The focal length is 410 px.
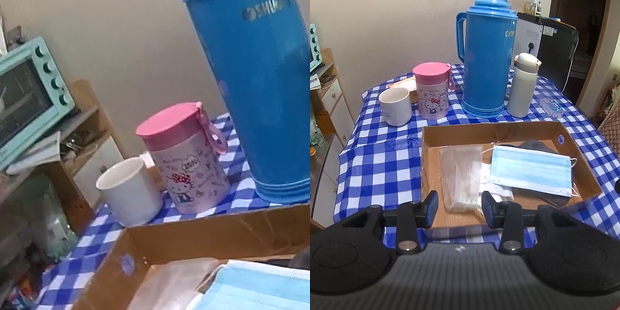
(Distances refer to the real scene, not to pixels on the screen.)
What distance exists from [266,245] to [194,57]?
95.4cm

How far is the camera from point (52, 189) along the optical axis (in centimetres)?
129.5

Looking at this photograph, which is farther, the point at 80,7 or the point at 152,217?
the point at 80,7

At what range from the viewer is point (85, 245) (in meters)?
0.669

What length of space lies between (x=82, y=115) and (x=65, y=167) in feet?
0.715

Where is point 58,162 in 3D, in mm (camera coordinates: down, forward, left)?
(14, 1257, 295)

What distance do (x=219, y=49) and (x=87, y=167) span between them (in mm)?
949

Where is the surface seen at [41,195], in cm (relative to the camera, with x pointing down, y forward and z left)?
(11.4, 128.3, 35.9)

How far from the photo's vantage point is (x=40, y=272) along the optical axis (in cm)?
127.3

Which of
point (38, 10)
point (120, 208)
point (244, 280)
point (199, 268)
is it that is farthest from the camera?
point (38, 10)

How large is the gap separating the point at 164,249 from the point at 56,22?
1125 millimetres

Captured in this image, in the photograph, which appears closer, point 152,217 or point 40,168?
point 152,217

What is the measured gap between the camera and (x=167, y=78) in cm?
135.6

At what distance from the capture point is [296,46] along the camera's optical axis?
1.469 feet

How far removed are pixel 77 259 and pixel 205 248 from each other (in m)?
0.250

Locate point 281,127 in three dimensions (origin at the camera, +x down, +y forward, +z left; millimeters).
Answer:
(-34, 475, -146)

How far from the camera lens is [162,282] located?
0.421 metres

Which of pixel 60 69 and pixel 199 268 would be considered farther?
pixel 60 69

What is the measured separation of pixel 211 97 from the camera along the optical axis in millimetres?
1328

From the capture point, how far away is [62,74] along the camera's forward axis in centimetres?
148.4

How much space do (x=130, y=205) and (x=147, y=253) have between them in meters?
0.123

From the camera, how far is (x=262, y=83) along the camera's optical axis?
45.8 centimetres

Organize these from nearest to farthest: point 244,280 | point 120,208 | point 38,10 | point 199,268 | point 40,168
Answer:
point 244,280
point 199,268
point 120,208
point 40,168
point 38,10
